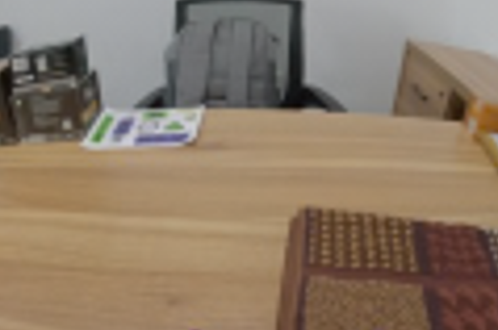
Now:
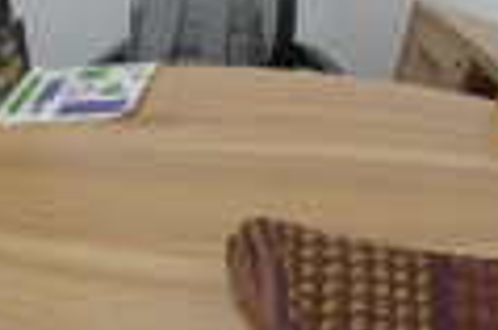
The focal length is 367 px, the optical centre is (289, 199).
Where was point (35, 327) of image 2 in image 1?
[149, 264]
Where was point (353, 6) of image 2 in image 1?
[354, 47]
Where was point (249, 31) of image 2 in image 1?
[265, 77]
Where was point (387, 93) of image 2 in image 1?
[374, 124]
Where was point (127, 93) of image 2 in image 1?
[187, 129]
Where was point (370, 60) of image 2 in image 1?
[369, 97]
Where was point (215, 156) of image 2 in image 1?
[255, 168]
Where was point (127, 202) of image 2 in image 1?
[202, 195]
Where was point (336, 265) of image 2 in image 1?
[333, 222]
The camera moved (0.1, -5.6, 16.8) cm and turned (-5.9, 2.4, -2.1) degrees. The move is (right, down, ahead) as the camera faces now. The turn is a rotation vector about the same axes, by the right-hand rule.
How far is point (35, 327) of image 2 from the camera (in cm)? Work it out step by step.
In image 1: (149, 264)
Lens distortion: too large to triangulate
Depth by eye ≈ 17.5 cm
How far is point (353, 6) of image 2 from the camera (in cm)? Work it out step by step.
In image 1: (354, 47)
Lens distortion: too large to triangulate
Depth by eye ≈ 137.7 cm
